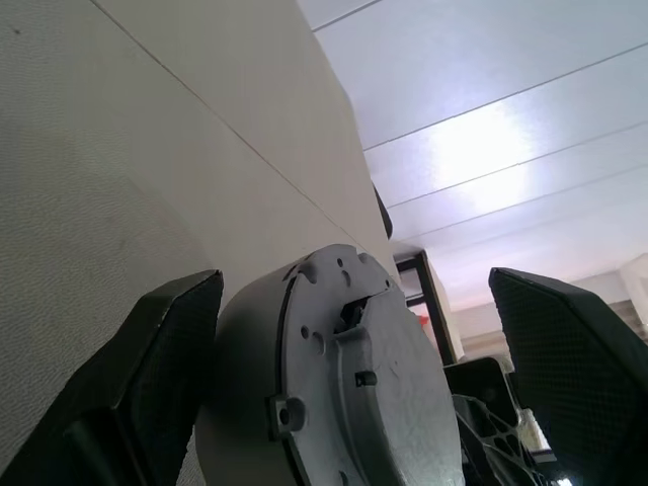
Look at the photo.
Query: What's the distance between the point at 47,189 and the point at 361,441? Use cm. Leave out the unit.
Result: 11.3
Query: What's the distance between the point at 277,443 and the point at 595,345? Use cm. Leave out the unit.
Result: 5.5
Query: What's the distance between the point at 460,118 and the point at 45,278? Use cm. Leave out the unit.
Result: 86.0
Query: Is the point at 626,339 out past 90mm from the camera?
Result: Nope.
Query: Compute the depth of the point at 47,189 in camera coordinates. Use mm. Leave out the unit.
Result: 117
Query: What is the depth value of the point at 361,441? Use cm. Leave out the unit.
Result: 8.1
